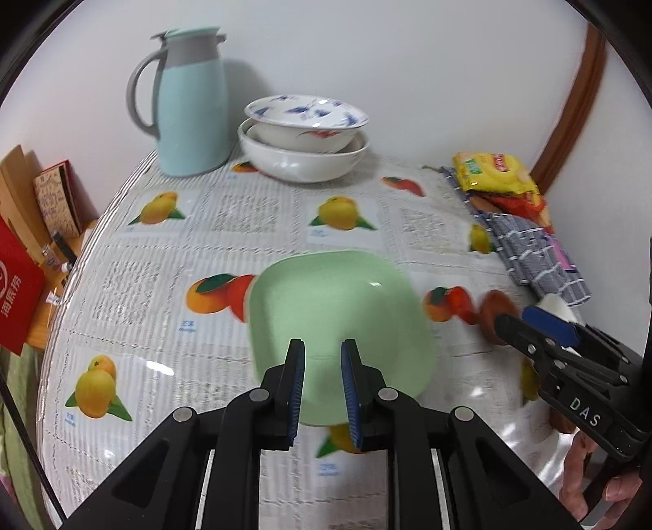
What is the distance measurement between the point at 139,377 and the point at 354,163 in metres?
0.357

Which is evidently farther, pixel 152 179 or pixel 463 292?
pixel 152 179

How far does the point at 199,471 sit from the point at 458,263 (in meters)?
0.352

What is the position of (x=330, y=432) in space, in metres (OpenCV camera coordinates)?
(0.007, 0.117, 0.173)

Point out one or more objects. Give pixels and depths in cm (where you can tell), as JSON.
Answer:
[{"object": "square green plate", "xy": [340, 326], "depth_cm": 21.6}, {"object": "blue-patterned plate", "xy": [306, 111], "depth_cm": 36.5}, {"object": "brown dish", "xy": [494, 312]}, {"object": "mint-green thermos jug", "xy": [191, 106], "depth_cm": 24.1}, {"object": "large white bowl", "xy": [303, 161], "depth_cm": 28.2}]

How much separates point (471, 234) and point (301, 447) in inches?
15.05

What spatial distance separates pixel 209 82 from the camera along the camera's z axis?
0.231 m

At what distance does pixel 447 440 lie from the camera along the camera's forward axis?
2.43 inches

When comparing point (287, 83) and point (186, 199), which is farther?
point (287, 83)

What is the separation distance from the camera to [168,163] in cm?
30.3

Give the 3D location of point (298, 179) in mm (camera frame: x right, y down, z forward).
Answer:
(-31, -139, 312)

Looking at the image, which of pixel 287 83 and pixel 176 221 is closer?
pixel 176 221

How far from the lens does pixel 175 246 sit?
0.247m

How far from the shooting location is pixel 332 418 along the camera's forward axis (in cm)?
15.8

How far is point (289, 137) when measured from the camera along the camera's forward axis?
0.273m

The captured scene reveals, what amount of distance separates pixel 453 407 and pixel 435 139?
20.43 inches

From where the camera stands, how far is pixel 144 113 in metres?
0.313

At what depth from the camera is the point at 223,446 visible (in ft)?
0.175
